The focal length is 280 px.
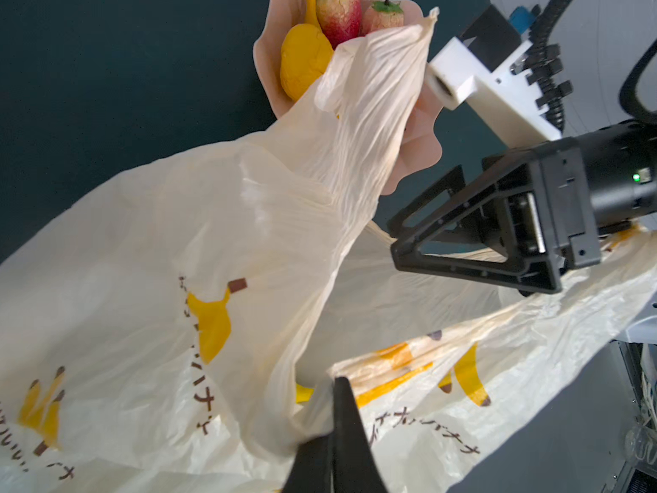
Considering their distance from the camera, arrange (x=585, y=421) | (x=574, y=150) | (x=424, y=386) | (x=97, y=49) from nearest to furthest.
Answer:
1. (x=424, y=386)
2. (x=574, y=150)
3. (x=97, y=49)
4. (x=585, y=421)

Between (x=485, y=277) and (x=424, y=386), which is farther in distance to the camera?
(x=485, y=277)

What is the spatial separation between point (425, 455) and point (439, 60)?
0.652 ft

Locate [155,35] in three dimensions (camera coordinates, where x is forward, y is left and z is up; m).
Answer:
(0.281, 0.172, 0.197)

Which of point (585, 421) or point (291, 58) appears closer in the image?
point (291, 58)

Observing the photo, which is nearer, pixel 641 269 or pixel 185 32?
pixel 641 269

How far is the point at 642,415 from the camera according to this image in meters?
0.66

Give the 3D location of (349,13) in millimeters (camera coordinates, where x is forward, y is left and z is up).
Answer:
(319, -24, 249)

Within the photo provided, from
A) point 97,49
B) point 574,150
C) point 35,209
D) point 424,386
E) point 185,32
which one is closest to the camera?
point 424,386

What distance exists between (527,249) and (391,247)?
2.85 inches

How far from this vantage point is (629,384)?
2.119 feet

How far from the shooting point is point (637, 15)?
1.389ft

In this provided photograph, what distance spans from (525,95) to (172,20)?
0.33 m

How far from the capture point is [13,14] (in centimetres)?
23.8

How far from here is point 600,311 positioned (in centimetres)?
14.7

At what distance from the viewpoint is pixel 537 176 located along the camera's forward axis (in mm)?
139

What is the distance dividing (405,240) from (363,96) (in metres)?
0.08

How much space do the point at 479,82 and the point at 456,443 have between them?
18.2cm

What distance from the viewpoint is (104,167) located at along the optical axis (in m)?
0.26

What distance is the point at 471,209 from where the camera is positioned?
0.514 ft

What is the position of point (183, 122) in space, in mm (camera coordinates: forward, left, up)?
(289, 147, 119)

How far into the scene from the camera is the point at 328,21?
0.32 meters

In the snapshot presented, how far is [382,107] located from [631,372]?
2.971ft
